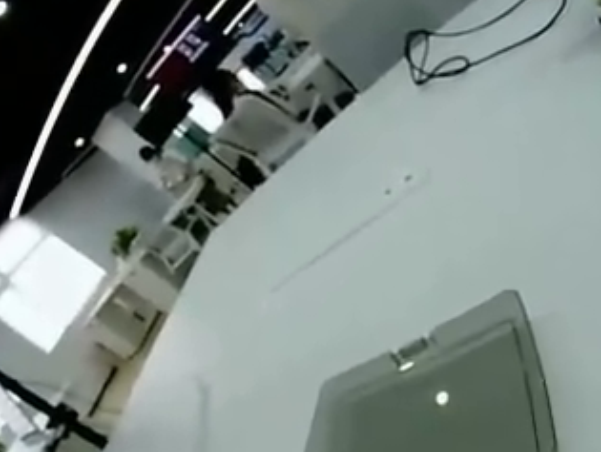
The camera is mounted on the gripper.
From the camera, how far is pixel column 384, row 275? -> 0.39 m
Next: depth of pixel column 62, row 130 minus depth of pixel column 271, row 147. -> 2.42 m
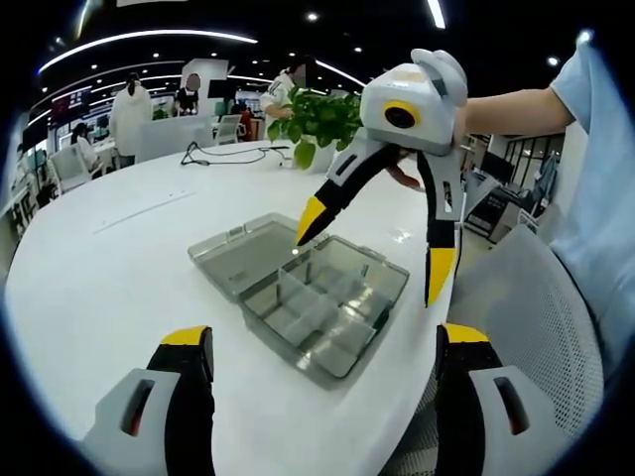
From the camera, how far is pixel column 229, row 247? -> 0.26 m
Next: depth of pixel column 257, row 71 minus depth of pixel column 310, row 333. -> 3.69 m
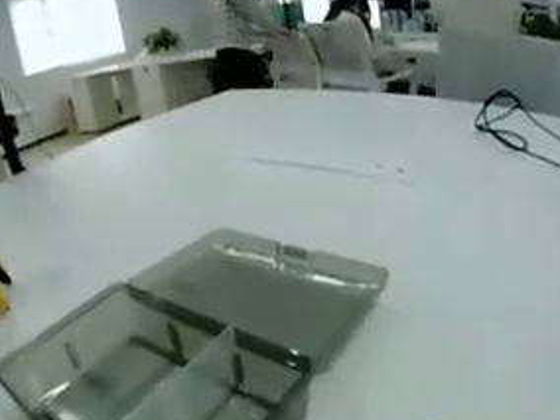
From the camera, how far is pixel column 73, row 129? -> 4.66 m
Next: depth of pixel column 160, row 158 minus depth of pixel column 375, row 288. -> 0.43 m
